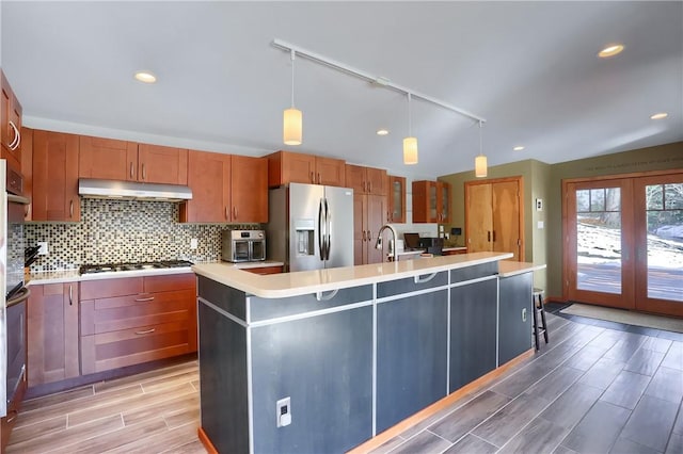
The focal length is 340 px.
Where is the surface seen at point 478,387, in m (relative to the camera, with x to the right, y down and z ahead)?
(1.10, 1.29, 2.71)

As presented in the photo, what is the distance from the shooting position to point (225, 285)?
1.71 m

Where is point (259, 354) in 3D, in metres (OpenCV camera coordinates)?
(-0.38, 0.59, 1.56)

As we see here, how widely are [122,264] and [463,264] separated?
10.4 feet

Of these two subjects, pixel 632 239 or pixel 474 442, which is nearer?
pixel 474 442

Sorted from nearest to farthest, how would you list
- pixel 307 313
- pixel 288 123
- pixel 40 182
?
pixel 307 313
pixel 288 123
pixel 40 182

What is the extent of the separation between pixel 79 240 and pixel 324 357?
2.83 metres

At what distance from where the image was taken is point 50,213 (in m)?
2.85

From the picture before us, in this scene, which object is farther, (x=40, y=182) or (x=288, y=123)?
(x=40, y=182)

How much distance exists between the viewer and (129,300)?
2945mm

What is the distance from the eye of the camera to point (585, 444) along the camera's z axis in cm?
200

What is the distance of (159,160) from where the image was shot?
3332 millimetres

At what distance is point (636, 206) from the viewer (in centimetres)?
506

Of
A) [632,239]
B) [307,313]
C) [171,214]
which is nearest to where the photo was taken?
[307,313]

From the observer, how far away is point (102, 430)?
7.13ft

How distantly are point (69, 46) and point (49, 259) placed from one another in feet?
6.35

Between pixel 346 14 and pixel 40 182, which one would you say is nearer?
pixel 346 14

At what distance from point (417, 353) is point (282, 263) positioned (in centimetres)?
204

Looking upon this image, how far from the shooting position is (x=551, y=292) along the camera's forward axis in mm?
5836

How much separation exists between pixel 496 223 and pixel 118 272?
215 inches

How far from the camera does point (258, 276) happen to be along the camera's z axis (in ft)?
5.84

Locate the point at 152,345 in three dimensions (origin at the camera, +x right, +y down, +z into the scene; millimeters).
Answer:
(-1709, 1073, 3035)

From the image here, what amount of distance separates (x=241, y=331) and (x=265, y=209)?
2.62 m
